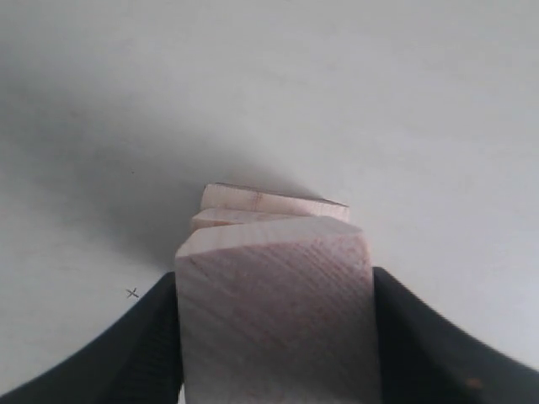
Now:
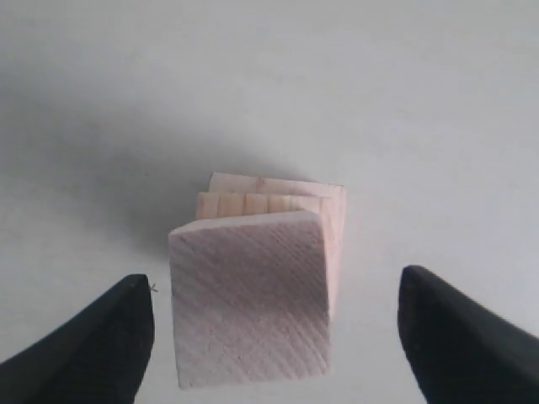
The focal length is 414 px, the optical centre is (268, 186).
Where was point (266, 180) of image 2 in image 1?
[264, 195]
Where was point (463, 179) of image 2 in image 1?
[467, 198]
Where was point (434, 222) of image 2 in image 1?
[433, 241]
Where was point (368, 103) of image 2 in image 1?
[374, 111]
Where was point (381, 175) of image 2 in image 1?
[383, 188]
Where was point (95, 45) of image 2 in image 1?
[83, 30]
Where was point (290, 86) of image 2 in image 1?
[293, 88]
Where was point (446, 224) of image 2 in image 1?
[446, 243]
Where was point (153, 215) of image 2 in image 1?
[139, 217]
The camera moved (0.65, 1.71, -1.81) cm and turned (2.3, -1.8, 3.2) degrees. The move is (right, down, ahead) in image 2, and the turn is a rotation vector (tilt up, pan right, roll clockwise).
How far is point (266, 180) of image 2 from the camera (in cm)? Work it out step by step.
Match in image 1: (264, 195)
Lens distortion: small
Without the rotation = (264, 195) rotated by (-2.3, 1.8, -3.2) degrees = (278, 211)
Disparity in y = 211 - 180 = 31 px
Pixels from centre = 211 - 186 = 25 px
Depth = (focal length * move down - pixels from centre * move ahead) / disparity = (414 * 1.71 - 25 * (-1.81)) / 31 = (707.94 - (-45.25)) / 31 = 753.19 / 31 = 24.3 cm
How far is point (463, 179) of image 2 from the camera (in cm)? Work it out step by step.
Match in image 1: (467, 198)
Lens distortion: small
Without the rotation = (467, 198) rotated by (-2.3, 1.8, -3.2) degrees = (484, 203)
Disparity in y = 203 - 179 = 24 px
Pixels from centre = 203 - 186 = 17 px
Depth = (focal length * move down - pixels from centre * move ahead) / disparity = (414 * 1.71 - 17 * (-1.81)) / 24 = (707.94 - (-30.77)) / 24 = 738.71 / 24 = 30.8 cm
